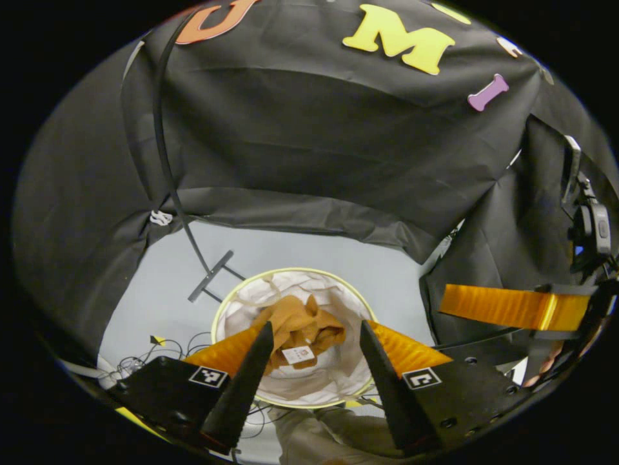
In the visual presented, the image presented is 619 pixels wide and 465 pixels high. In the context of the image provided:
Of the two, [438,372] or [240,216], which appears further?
[240,216]

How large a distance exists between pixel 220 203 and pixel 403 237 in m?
0.889

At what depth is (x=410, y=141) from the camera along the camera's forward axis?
0.575 meters

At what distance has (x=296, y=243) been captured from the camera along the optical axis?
0.963 meters

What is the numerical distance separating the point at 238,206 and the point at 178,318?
628 mm

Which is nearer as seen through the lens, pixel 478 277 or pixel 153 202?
pixel 478 277

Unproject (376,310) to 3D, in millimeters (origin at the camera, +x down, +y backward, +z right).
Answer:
(368, -763, 275)

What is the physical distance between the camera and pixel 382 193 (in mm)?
795

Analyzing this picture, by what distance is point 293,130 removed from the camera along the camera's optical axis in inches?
23.15

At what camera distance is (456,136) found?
0.487 meters

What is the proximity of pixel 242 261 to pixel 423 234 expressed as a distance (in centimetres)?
86.2

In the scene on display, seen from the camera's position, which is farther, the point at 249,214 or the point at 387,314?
the point at 249,214

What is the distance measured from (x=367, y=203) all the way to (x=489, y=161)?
1.847 ft

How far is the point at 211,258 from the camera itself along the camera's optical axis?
88.0 cm

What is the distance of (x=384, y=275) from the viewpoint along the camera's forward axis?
2.879 feet

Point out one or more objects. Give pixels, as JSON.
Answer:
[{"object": "round laundry hamper", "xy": [225, 303]}]

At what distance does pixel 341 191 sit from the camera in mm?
815

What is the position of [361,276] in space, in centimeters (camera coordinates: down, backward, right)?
(21.8, -86.9, 22.7)
